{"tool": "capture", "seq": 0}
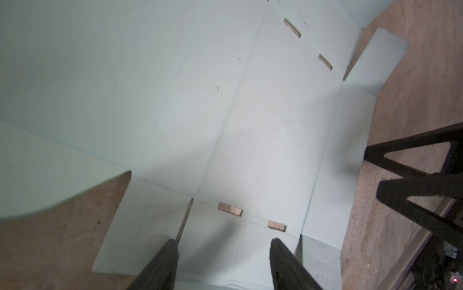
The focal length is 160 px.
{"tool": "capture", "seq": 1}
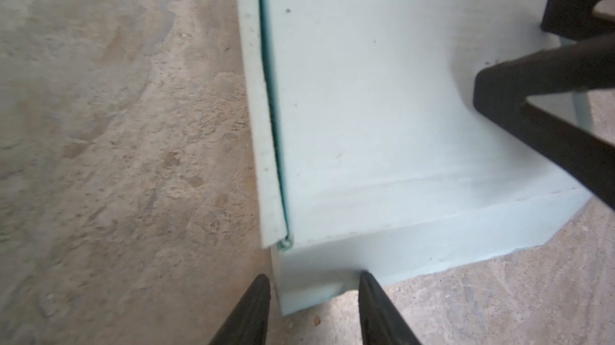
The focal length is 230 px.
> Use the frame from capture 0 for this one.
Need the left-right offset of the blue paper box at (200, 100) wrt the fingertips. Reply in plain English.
1.4 cm left.
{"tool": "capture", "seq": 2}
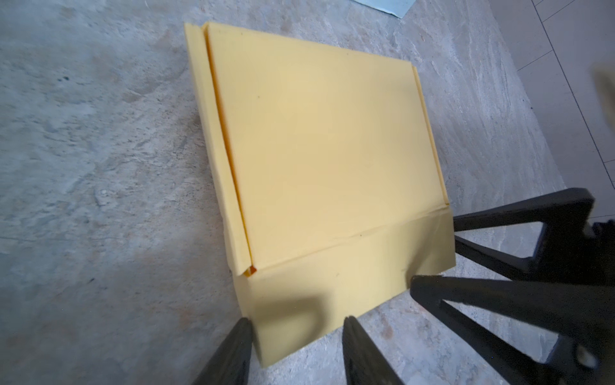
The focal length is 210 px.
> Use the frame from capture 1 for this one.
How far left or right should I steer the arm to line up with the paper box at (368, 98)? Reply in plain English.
Just about 2.1 cm right.
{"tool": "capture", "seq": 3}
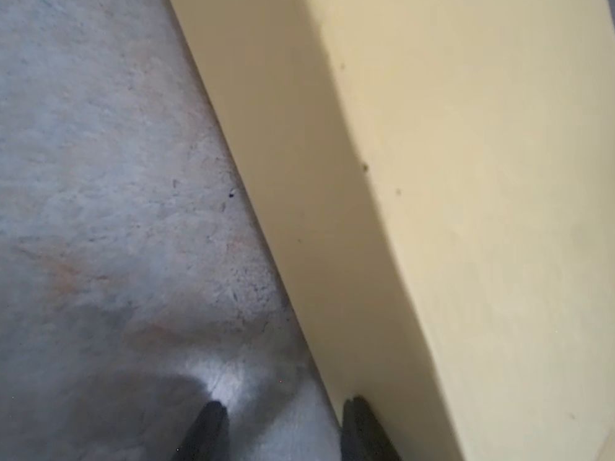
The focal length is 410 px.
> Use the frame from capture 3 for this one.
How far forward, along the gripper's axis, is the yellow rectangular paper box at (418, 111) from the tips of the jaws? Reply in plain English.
Roughly 1.1 cm ahead of the tips.
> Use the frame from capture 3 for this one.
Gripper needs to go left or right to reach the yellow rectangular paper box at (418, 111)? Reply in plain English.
For the yellow rectangular paper box at (418, 111), it's right.
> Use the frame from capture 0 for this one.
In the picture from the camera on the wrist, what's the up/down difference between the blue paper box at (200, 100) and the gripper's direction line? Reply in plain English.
A correction of 7.0 cm up.
